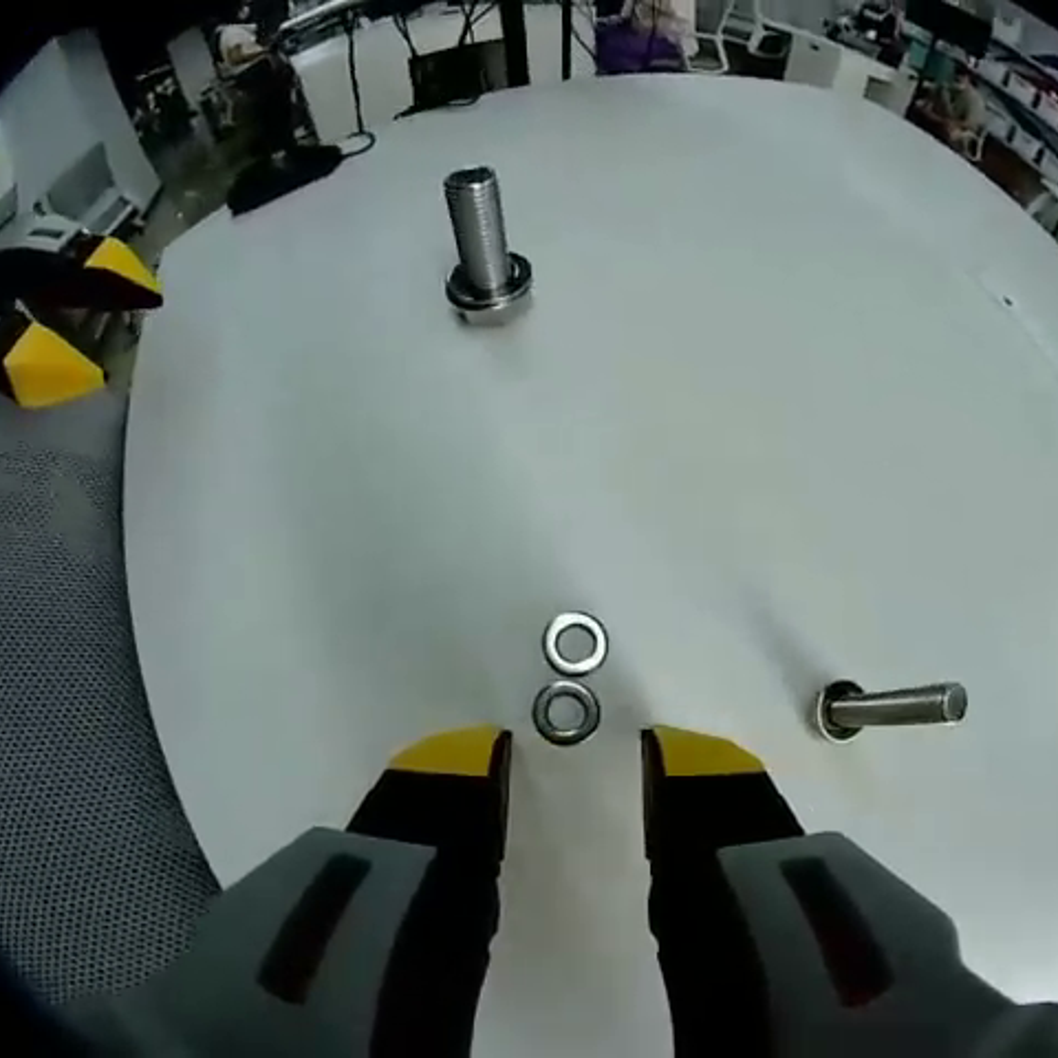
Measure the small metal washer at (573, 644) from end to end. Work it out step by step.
True size ≈ 1.9 cm
Edge pixels: (543, 644), (607, 644)
Apparent size = 607 - 543 = 64 px
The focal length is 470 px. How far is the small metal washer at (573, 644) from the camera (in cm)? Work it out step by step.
Depth = focal length * true size / apparent size = 470 * 1.9 / 64 = 14.0 cm
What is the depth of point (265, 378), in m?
0.184
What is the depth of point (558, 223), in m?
0.214
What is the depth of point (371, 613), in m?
0.142
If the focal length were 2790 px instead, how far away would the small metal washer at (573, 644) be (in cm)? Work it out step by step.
Depth = focal length * true size / apparent size = 2790 * 1.9 / 64 = 82.8 cm
